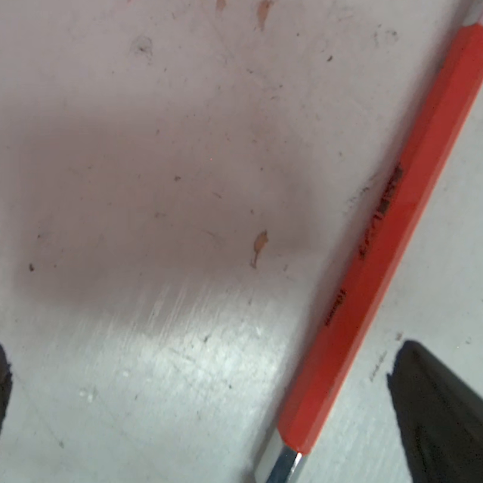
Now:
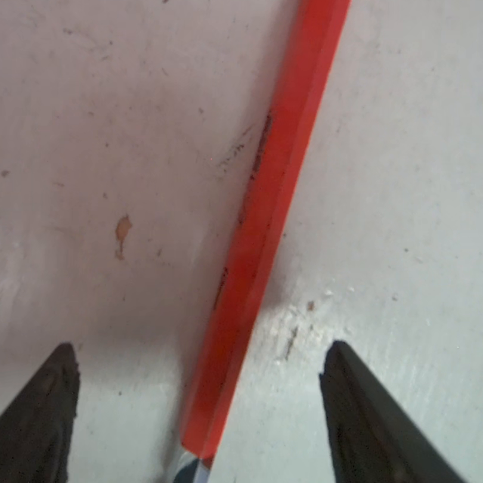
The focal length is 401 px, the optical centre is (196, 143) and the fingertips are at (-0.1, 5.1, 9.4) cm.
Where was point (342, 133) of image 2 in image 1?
[448, 192]
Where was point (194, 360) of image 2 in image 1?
[297, 367]
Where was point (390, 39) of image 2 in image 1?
out of view
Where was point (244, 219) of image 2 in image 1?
[366, 250]
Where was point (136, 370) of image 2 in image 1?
[248, 368]
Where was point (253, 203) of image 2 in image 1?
[377, 239]
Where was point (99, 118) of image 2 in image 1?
[259, 146]
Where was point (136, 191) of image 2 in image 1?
[277, 211]
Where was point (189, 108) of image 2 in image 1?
[332, 150]
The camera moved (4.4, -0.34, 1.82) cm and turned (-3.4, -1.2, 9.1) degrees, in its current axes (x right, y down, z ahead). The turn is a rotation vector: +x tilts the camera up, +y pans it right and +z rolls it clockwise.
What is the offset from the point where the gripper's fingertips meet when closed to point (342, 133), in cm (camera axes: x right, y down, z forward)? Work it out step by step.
Same point in image 1: (448, 192)
Lens distortion: small
With the camera's turn undone = (448, 192) rotated by (3.4, 1.2, -9.1) degrees = (462, 127)
Disparity in x = 462 - 342 = 120 px
Pixels from centre = 462 - 196 = 266 px
Depth = (focal length * move right - pixels from centre * move ahead) / disparity = (401 * 4.4 - 266 * 1.82) / 120 = (1764.4 - 484.12) / 120 = 1280.28 / 120 = 10.7 cm
Right of the camera = (x - centre x) * depth / focal length = (342 - 196) * 10.7 / 401 = 3.9 cm
Down from the camera = (y - centre y) * depth / focal length = (133 - 143) * 10.7 / 401 = -0.3 cm
Offset = (right, down, depth) - fingertips = (3.9, -0.3, 10.7) - (-0.1, 5.1, 9.4) = (4.0, -5.4, 1.3) cm
Would closing now pinch that exact spot? no
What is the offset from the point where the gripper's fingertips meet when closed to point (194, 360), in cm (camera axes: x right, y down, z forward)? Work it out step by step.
Same point in image 1: (297, 367)
Lens distortion: small
With the camera's turn undone = (297, 367) rotated by (3.4, 1.2, -9.1) degrees = (334, 319)
Disparity in x = 334 - 194 = 140 px
Pixels from centre = 334 - 196 = 138 px
Depth = (focal length * move right - pixels from centre * move ahead) / disparity = (401 * 4.4 - 138 * 1.82) / 140 = (1764.4 - 251.16) / 140 = 1513.24 / 140 = 10.8 cm
Right of the camera: about -0.1 cm
Down from the camera: about 5.5 cm
Offset = (right, down, depth) - fingertips = (-0.1, 5.5, 10.8) - (-0.1, 5.1, 9.4) = (0.0, 0.4, 1.4) cm
Would closing now pinch that exact spot? maybe
